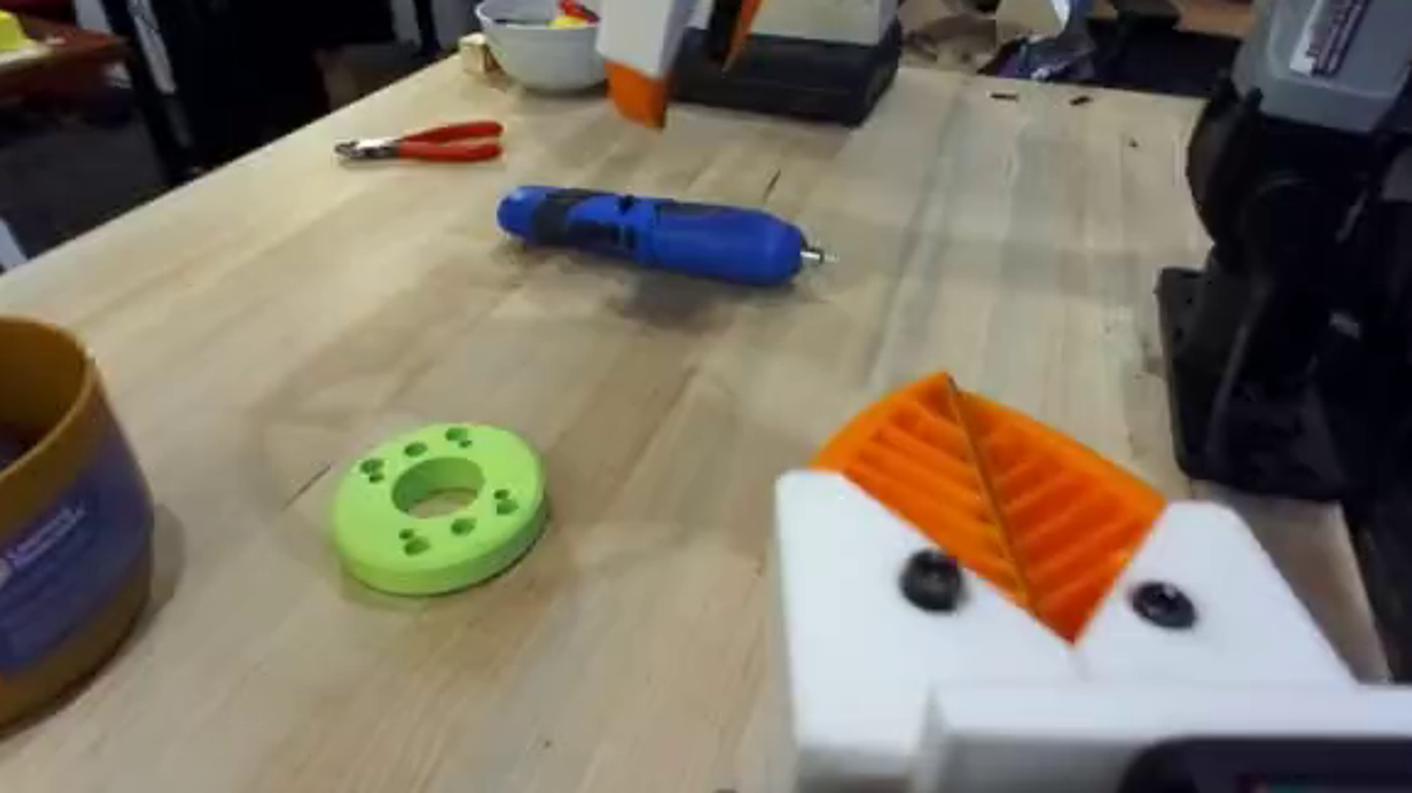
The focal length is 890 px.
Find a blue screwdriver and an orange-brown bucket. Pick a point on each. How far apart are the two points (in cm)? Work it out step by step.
Blue screwdriver: at (728, 243), depth ≈ 53.7 cm
Orange-brown bucket: at (52, 515), depth ≈ 28.7 cm
Difference across the image ≈ 24.7 cm
Depth difference = 53.7 - 28.7 = 25.0 cm
Total distance = √(difference across the image² + depth difference²) = √(24.7² + 25.0²) = 35.1 cm
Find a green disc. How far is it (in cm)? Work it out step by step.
Position in the image: (456, 461)
Edge pixels: (334, 509), (544, 509)
Span in pixels = 544 - 334 = 210 px
True span ≈ 8.6 cm
Distance from the camera = focal length · true span / span in pixels = 890 · 8.6 / 210 = 36.4 cm
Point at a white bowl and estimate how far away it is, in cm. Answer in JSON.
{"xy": [549, 57], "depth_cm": 81.2}
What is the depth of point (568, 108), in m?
0.82
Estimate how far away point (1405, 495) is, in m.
1.50
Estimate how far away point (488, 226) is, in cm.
62.9
